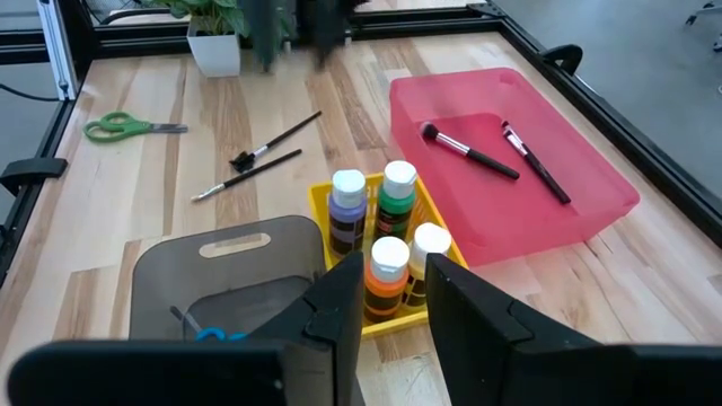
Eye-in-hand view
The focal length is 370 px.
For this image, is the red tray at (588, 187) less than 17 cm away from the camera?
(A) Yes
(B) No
B
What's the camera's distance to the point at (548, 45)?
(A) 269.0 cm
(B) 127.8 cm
A
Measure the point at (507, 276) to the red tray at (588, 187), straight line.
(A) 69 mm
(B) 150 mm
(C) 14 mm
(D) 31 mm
B
